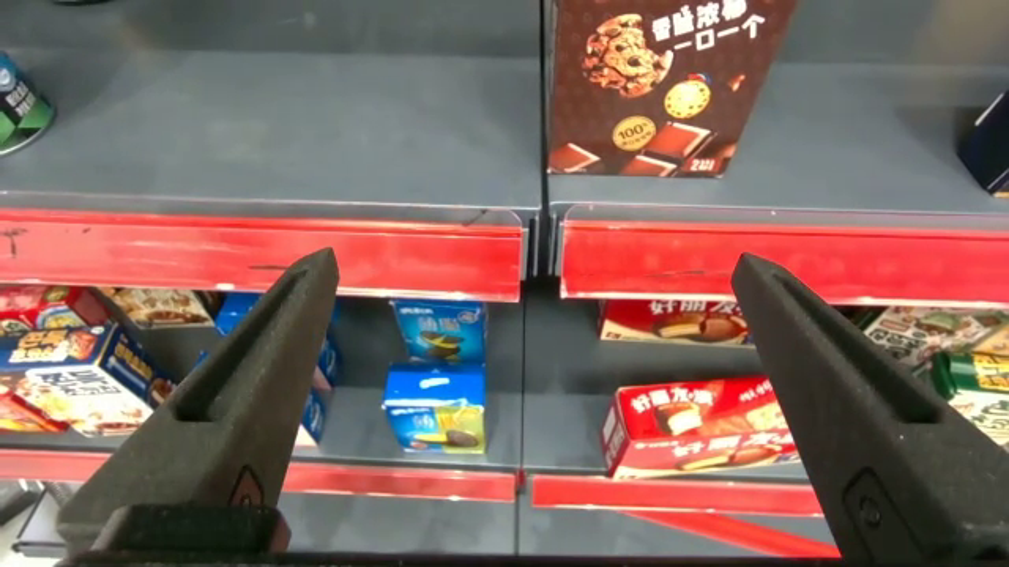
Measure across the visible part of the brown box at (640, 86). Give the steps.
Actual size ≈ 9.1 cm
Edge pixels: (552, 84), (758, 89)
Size in the image = √((758 - 552)² + (89 - 84)²) = 206 px
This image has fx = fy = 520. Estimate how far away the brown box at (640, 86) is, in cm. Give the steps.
Depth = focal length × actual size / size in the image = 520 × 9.1 / 206 = 23.0 cm
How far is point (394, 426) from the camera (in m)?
0.55
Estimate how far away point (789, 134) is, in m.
0.29
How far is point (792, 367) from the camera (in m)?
0.10
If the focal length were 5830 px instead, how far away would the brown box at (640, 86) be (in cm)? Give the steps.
Depth = focal length × actual size / size in the image = 5830 × 9.1 / 206 = 257.5 cm
